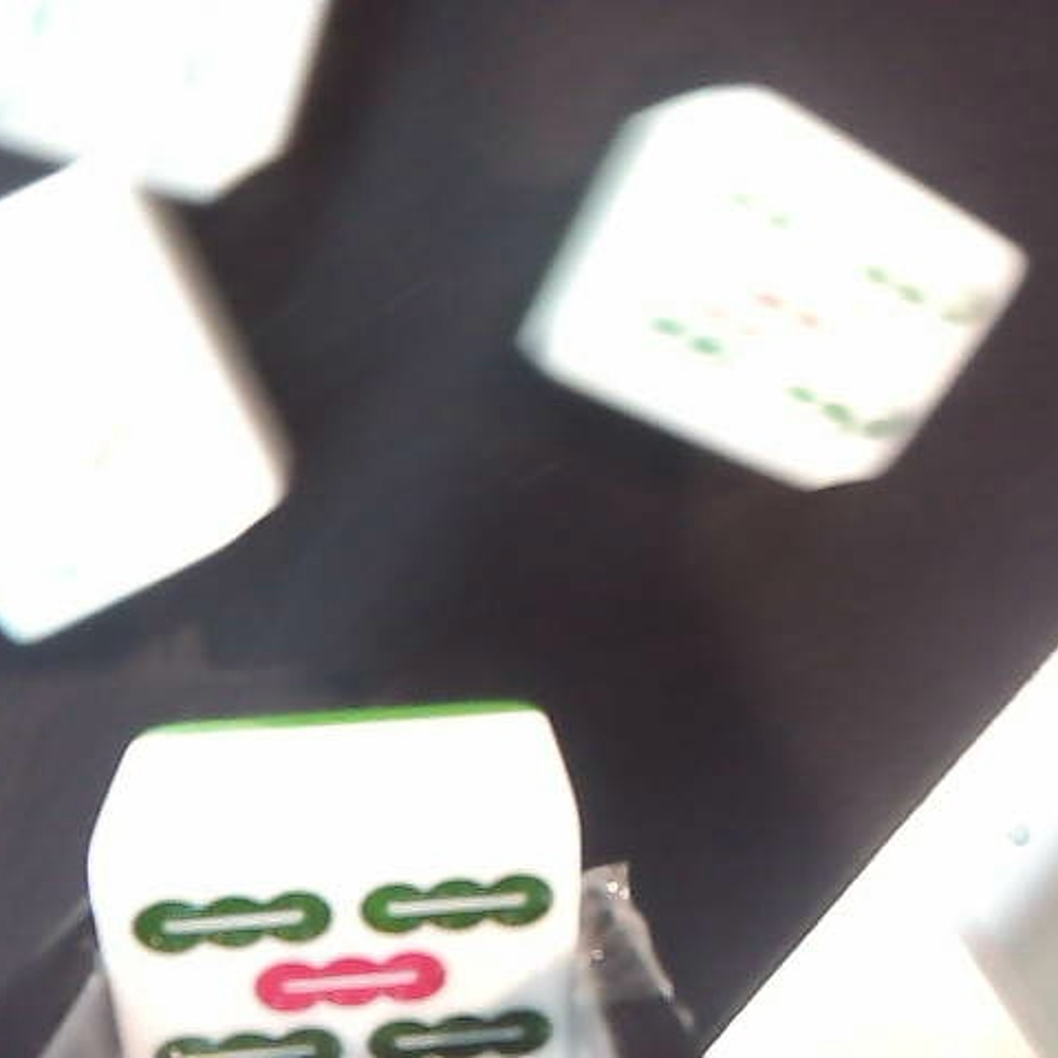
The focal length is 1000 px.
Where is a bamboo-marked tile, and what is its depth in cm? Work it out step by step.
Pixel: (336, 904)
Opposite edges: (91, 897), (582, 878)
Size in pixels = √((582 - 91)² + (897 - 878)²) = 491 px
Actual size ≈ 4.6 cm
Distance from the camera = focal length · actual size / size in pixels = 1000 · 4.6 / 491 = 9.4 cm
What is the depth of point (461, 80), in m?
0.133
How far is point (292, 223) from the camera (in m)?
0.138
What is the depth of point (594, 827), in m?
0.182
